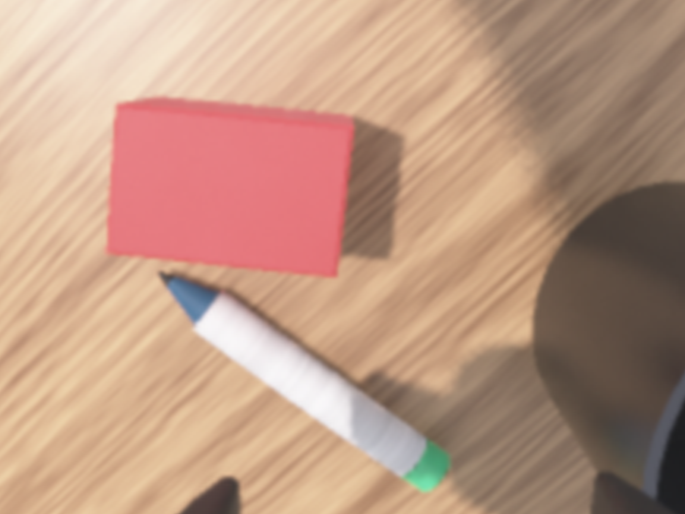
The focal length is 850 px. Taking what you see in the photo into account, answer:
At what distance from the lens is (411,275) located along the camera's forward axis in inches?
10.01

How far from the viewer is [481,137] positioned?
24.5 centimetres

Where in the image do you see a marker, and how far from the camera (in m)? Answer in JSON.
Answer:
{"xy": [310, 383], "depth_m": 0.247}

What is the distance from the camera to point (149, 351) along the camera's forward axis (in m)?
0.259

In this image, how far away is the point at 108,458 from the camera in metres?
0.268

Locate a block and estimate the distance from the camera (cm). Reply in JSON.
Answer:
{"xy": [228, 184], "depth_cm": 19.8}

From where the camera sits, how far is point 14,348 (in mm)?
259

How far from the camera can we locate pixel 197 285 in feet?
0.809

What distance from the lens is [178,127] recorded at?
0.639 ft

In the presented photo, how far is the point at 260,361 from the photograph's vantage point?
0.245 m

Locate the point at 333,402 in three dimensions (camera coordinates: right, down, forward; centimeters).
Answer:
(-0.3, 4.3, 24.8)
